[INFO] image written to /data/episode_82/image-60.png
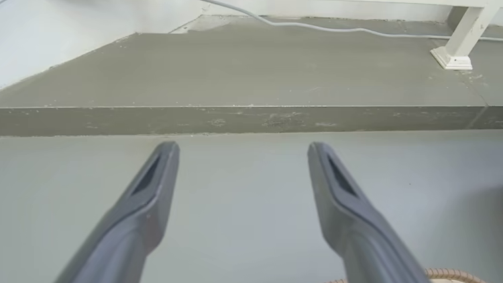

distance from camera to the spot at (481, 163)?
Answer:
67.8 cm
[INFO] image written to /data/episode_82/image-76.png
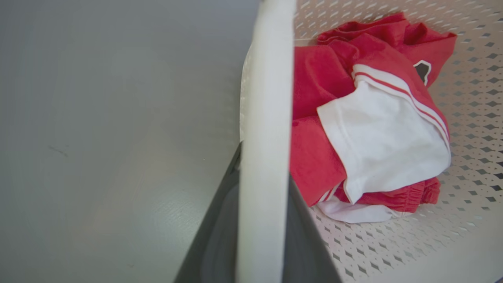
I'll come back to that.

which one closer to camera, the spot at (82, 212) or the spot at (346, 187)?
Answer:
the spot at (346, 187)
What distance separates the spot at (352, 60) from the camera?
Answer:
14.6 cm
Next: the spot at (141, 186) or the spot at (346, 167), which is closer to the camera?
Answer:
the spot at (346, 167)
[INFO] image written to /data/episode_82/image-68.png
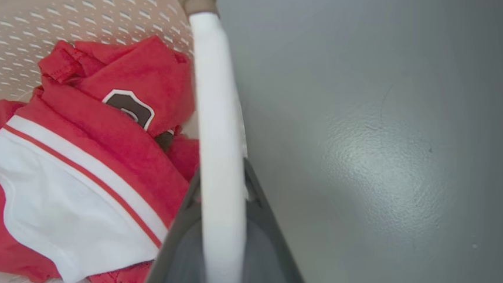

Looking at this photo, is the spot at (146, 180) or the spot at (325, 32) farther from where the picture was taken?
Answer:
the spot at (325, 32)
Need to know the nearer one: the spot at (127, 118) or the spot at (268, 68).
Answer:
the spot at (127, 118)
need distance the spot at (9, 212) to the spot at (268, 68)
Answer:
22.6 cm
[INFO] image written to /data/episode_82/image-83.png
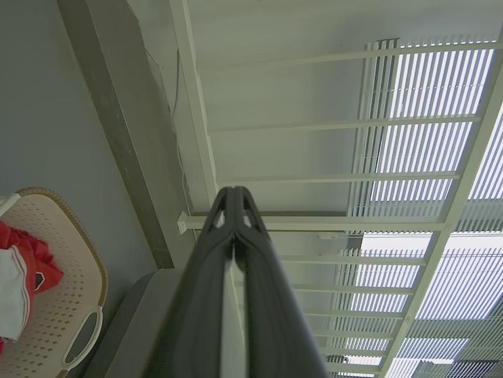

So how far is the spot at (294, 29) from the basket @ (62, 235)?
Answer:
79.9 cm
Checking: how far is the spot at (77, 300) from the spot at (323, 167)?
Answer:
84.9 cm
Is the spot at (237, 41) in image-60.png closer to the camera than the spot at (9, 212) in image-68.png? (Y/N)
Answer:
N
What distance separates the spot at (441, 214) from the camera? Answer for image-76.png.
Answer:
17.6 cm
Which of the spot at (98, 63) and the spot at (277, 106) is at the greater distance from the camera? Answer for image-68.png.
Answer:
the spot at (277, 106)
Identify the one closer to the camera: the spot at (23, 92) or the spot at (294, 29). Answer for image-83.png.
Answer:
the spot at (23, 92)
